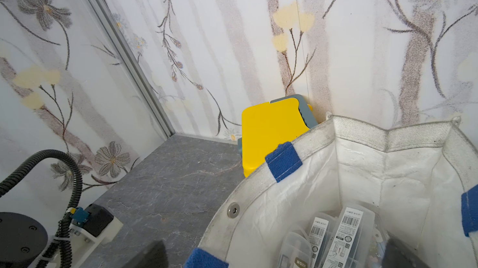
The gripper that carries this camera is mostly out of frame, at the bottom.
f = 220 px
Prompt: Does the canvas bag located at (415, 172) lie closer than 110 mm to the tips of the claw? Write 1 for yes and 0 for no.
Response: 0

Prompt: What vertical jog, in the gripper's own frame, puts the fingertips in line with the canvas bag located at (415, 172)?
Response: 67 mm down

